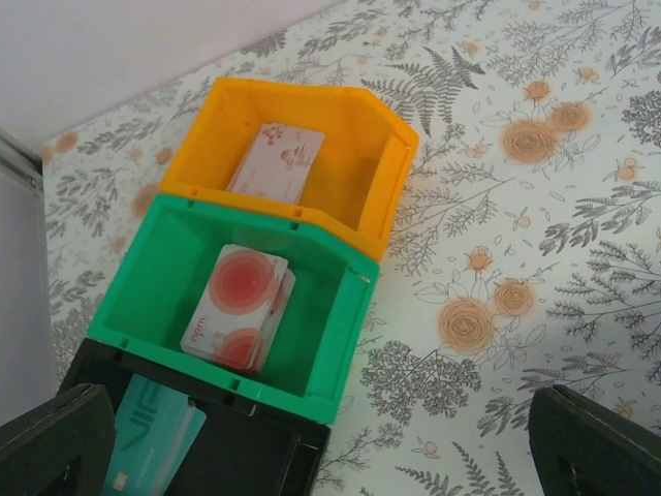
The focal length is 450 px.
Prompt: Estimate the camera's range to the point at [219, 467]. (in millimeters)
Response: 333mm

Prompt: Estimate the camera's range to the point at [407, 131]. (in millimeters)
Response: 372mm

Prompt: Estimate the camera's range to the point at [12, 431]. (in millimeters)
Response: 68mm

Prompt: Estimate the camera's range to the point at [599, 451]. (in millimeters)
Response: 72mm

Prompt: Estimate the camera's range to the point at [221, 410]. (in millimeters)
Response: 349mm

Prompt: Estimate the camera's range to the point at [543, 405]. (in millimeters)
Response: 90mm

